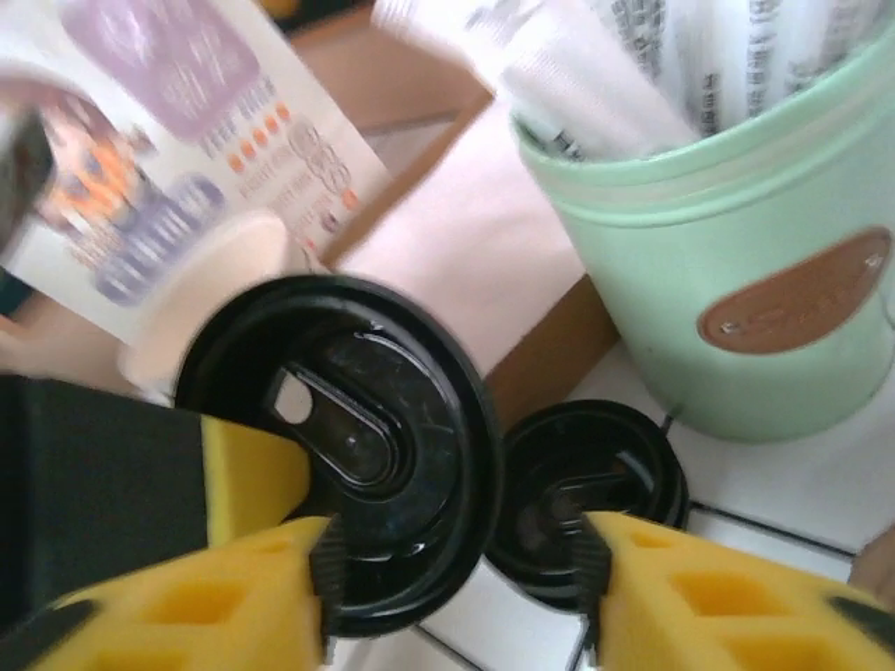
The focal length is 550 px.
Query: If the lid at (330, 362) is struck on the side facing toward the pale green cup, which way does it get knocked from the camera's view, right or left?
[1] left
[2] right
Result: 1
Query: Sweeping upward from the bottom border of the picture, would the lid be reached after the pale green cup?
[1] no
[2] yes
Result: 1
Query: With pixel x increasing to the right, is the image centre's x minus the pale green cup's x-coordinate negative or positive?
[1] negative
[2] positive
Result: 1
